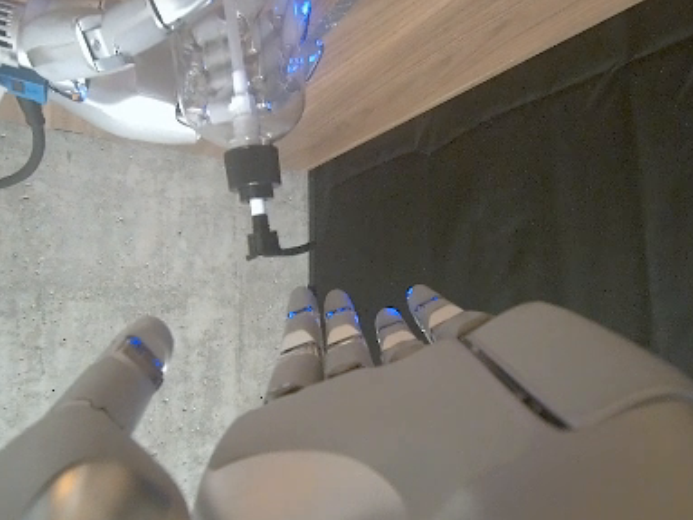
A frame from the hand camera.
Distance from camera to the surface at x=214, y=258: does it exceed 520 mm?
Yes.
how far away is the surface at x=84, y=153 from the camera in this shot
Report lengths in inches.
28.8 in.
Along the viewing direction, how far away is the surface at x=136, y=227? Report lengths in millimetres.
770 mm.
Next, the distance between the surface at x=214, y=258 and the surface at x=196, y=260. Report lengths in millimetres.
38 mm.
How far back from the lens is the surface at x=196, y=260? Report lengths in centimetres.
82.8 cm.
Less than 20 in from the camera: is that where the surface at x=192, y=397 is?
No.
